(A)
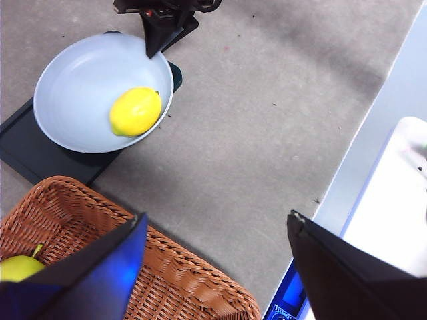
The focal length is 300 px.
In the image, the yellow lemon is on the left.
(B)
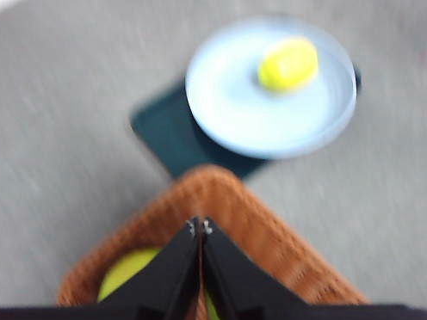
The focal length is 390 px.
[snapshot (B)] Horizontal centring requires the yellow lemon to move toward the left.
